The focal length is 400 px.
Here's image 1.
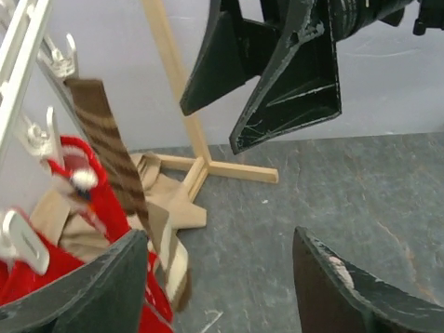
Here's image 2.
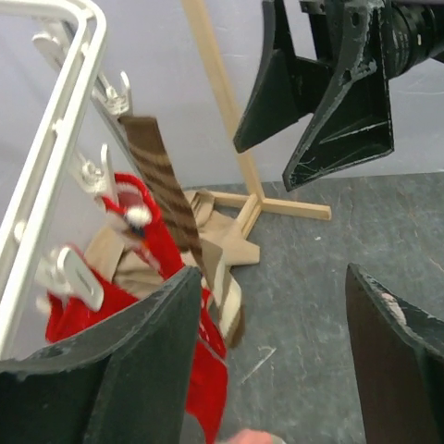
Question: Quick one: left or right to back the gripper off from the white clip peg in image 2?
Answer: Right

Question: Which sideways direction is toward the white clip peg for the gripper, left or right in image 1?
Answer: Left

